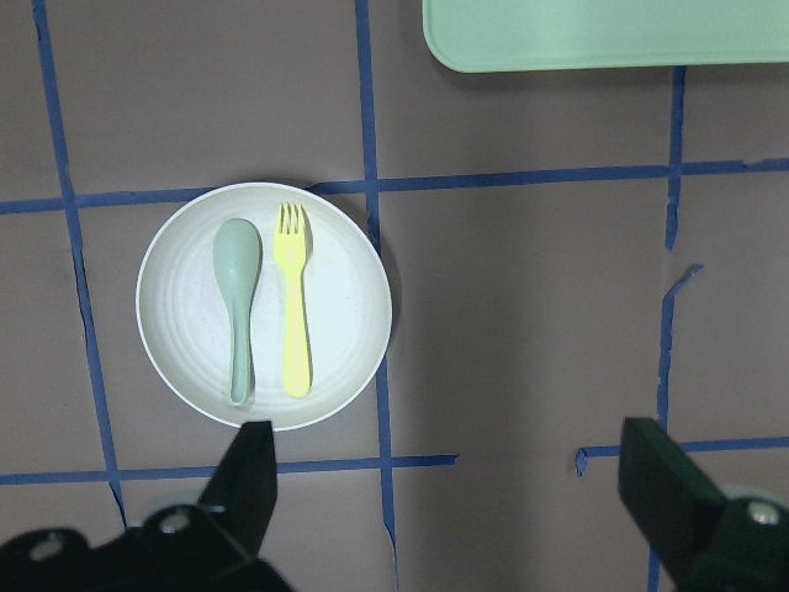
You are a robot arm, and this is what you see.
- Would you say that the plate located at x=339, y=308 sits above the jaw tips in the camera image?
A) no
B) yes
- B) yes
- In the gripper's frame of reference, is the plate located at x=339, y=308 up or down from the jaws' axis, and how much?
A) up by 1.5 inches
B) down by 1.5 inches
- B) down by 1.5 inches
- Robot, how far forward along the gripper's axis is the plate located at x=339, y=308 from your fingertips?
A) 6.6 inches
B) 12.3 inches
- B) 12.3 inches
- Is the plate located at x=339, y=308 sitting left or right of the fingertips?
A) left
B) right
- A) left
